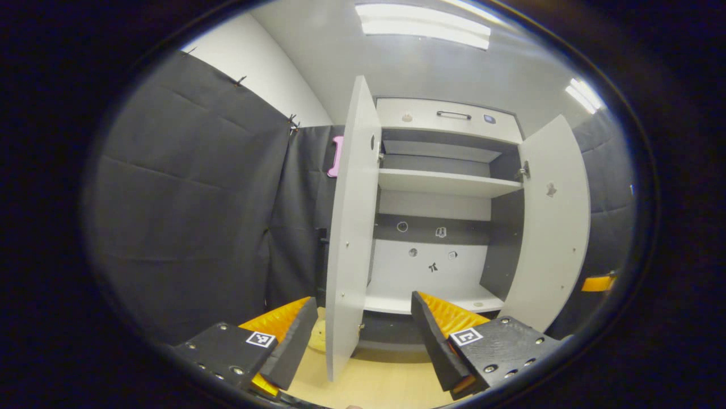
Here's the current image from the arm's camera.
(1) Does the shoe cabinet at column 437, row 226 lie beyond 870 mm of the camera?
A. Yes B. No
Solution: B. No
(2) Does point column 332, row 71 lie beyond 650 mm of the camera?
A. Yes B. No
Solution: A. Yes
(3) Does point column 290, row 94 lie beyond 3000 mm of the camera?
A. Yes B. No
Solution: B. No
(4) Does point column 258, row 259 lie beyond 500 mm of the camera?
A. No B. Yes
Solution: B. Yes
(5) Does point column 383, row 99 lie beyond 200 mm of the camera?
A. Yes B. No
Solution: A. Yes
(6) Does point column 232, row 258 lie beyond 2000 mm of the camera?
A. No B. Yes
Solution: A. No
